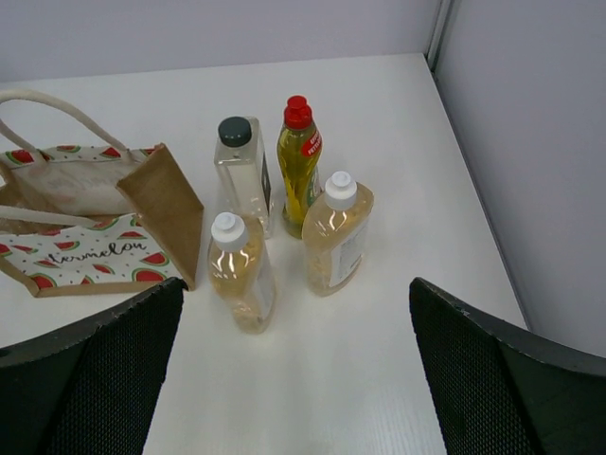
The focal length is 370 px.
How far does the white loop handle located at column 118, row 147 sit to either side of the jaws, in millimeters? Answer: left by 203 mm
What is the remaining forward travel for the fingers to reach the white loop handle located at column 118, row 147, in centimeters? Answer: 25.9 cm
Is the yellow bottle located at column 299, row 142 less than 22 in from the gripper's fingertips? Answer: yes
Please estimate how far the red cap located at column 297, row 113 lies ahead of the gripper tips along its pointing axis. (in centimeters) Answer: 25.3 cm
